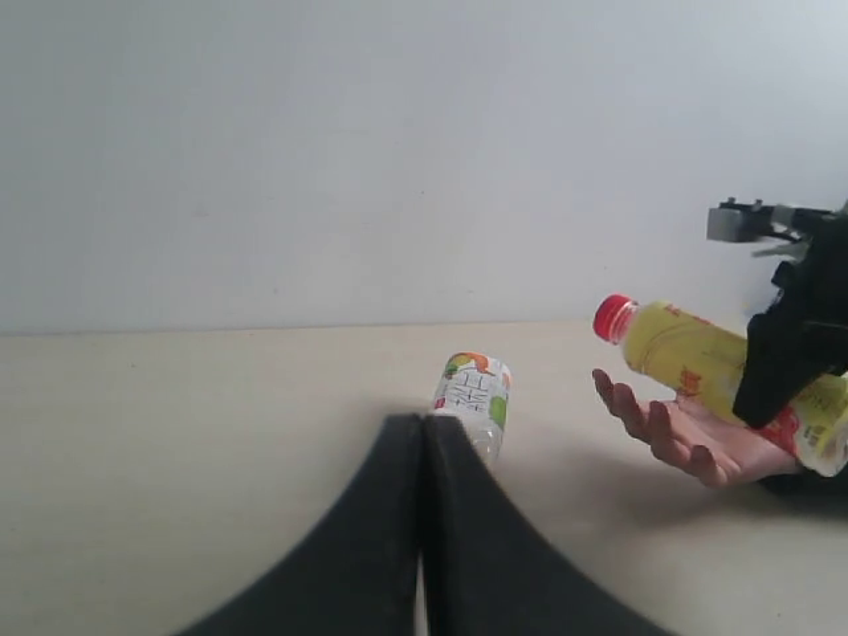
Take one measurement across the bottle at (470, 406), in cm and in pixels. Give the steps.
Physical size ~ 5.7 cm
Endpoints: (433, 399), (505, 414)
Apparent size = sqrt((505 - 433)**2 + (414 - 399)**2) = 74 px
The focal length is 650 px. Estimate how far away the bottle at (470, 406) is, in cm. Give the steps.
Distance from the camera = focal length * physical size / apparent size = 650 * 5.7 / 74 = 50.1 cm
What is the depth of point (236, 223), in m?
0.638
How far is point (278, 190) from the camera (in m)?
0.642
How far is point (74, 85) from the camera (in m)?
0.532
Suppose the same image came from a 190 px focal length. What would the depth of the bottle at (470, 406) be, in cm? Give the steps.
Distance from the camera = focal length * physical size / apparent size = 190 * 5.7 / 74 = 14.6 cm
